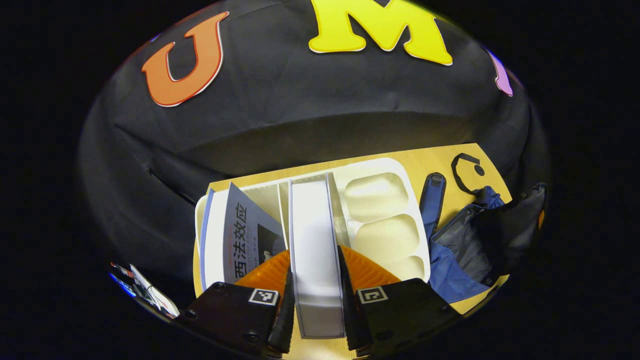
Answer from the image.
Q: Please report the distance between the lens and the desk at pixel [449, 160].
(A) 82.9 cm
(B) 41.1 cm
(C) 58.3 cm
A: B
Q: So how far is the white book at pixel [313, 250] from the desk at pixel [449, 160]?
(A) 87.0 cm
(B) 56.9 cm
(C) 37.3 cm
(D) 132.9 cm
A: B
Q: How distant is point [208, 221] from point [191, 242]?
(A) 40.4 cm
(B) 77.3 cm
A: B
